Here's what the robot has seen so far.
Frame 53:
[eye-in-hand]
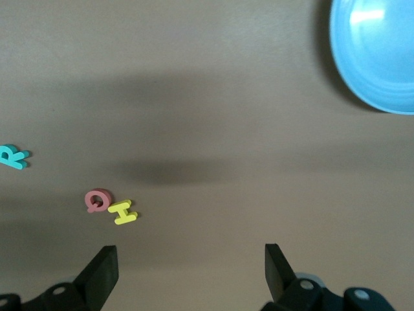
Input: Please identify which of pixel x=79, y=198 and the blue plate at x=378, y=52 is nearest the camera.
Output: The blue plate at x=378, y=52.
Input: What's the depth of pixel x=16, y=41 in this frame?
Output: 26.8 centimetres.
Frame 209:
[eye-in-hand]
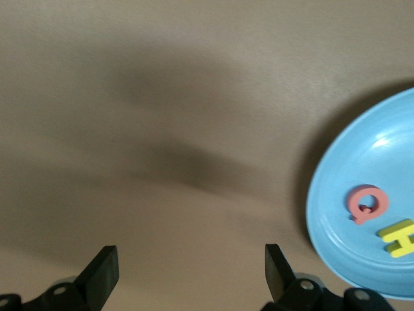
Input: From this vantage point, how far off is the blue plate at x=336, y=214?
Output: 23.4 centimetres.
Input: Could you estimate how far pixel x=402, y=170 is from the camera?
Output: 21.8 centimetres.
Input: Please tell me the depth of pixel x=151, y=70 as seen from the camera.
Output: 21.7 centimetres.
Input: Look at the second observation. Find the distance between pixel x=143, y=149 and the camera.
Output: 23.9 centimetres.
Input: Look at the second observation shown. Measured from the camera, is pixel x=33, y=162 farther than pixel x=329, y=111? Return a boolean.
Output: True
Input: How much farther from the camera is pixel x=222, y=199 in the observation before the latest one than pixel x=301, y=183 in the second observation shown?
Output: 9.8 centimetres.
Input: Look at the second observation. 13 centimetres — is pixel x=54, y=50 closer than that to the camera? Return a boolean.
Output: False
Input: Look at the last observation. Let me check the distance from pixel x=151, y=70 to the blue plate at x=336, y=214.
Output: 21.4 centimetres.
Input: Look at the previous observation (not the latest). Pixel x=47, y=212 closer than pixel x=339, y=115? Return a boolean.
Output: False
